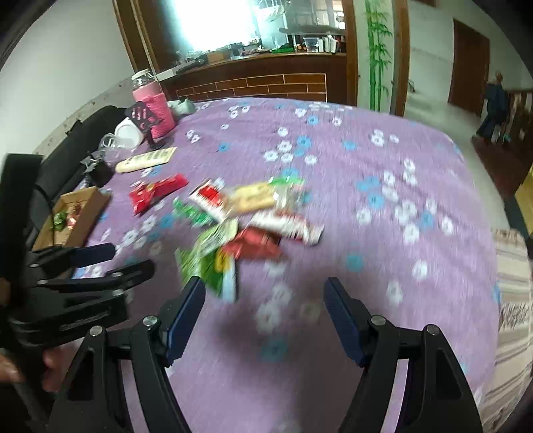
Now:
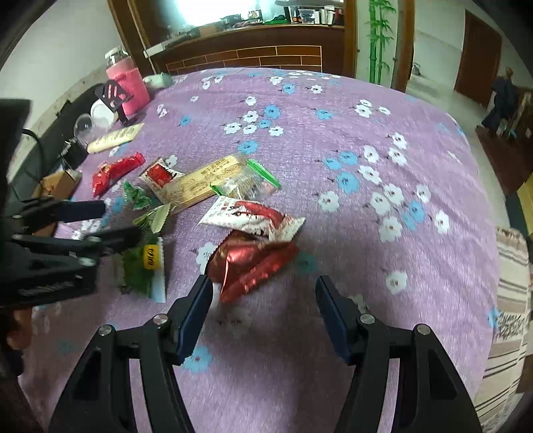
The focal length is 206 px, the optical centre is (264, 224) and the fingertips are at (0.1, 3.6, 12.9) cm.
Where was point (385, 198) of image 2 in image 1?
[404, 211]
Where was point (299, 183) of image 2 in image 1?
[339, 203]
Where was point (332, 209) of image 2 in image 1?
[367, 222]
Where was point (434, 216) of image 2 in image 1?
[441, 222]
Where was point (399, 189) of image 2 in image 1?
[413, 203]
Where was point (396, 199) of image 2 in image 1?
[412, 211]
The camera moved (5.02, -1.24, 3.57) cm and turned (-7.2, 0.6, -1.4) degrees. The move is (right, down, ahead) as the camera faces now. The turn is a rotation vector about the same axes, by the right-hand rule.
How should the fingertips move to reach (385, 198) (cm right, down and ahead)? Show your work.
Match in image 1: (404, 211)
Lens distortion: too large to triangulate
Depth ≈ 14.7 cm
Right of the camera ≈ 10.0 cm
Down from the camera ≈ -2.2 cm
From the fingertips = (right, down, depth) - fingertips = (10.0, -2.2, 14.7) - (0.1, 3.6, 12.9) = (9.9, -5.8, 1.8) cm
Between the fingers? no
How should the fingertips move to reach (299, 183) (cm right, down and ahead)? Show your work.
Match in image 1: (339, 203)
Lens distortion: too large to triangulate
Depth ≈ 17.7 cm
Right of the camera = (x - centre x) × depth / focal length = (299 - 264) × 17.7 / 206 = 3.0 cm
Down from the camera = (y - centre y) × depth / focal length = (183 - 224) × 17.7 / 206 = -3.5 cm
From the fingertips = (right, down, depth) - fingertips = (3.0, -3.5, 17.7) - (0.1, 3.6, 12.9) = (2.9, -7.1, 4.8) cm
Between the fingers? no
